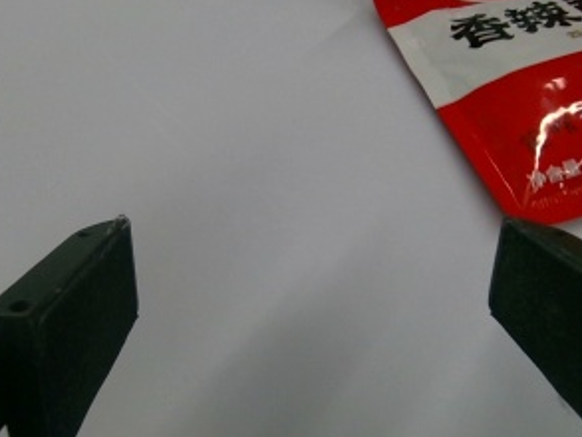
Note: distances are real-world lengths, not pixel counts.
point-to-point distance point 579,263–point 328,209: 0.102 meters
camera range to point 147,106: 0.212 meters
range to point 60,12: 0.265 meters
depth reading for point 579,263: 0.077 meters
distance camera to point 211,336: 0.148 meters
